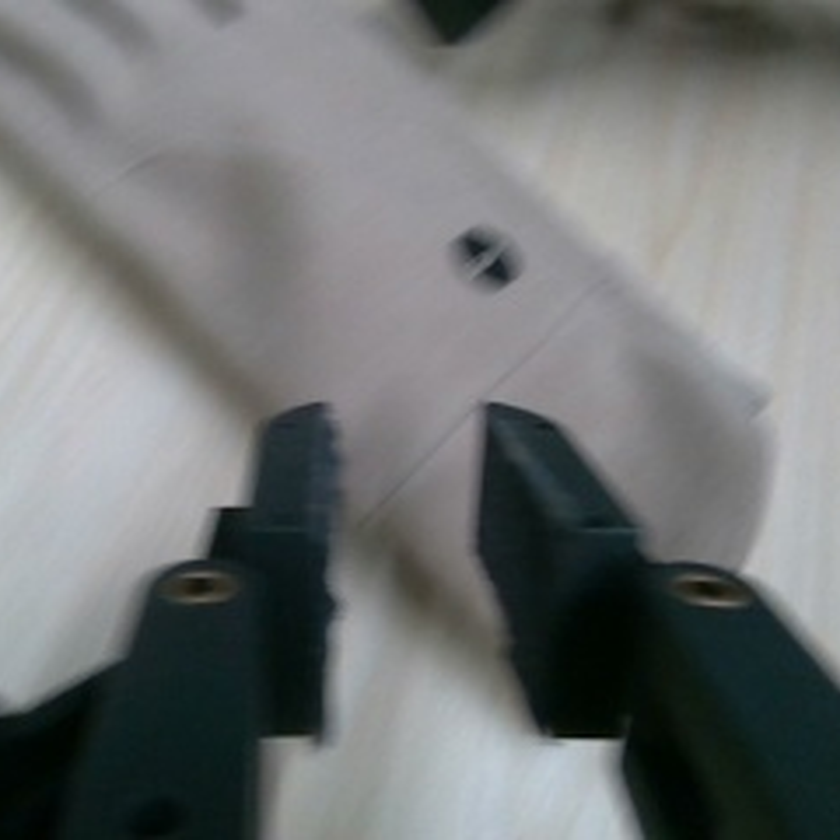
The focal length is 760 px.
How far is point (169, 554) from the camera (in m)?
0.152
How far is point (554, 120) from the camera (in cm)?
23.4
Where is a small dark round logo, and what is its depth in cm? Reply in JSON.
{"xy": [484, 253], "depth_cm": 17.3}
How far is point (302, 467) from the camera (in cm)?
9.0
